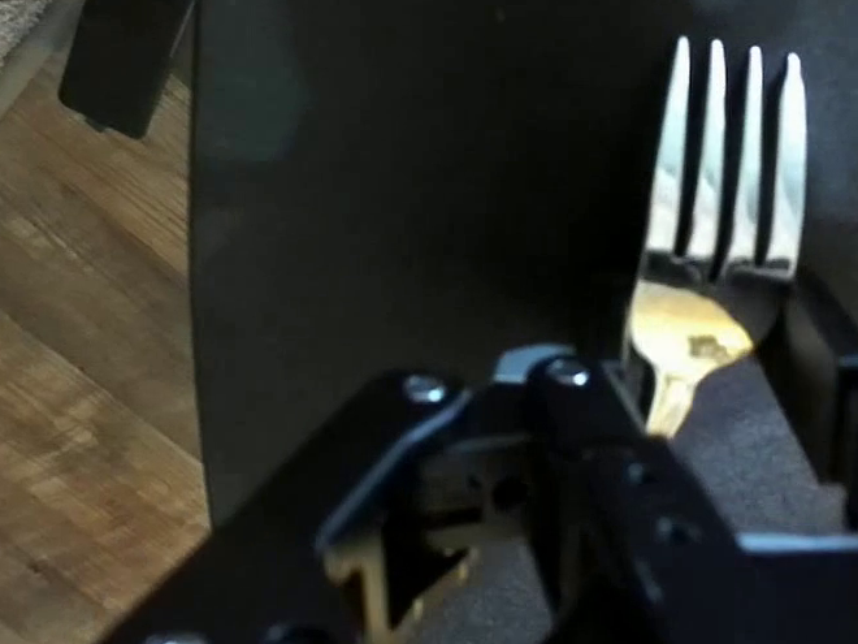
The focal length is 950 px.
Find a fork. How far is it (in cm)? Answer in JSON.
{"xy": [719, 246], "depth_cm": 15.3}
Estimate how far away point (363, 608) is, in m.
0.102
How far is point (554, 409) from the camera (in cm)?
11.7
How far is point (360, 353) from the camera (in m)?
0.174
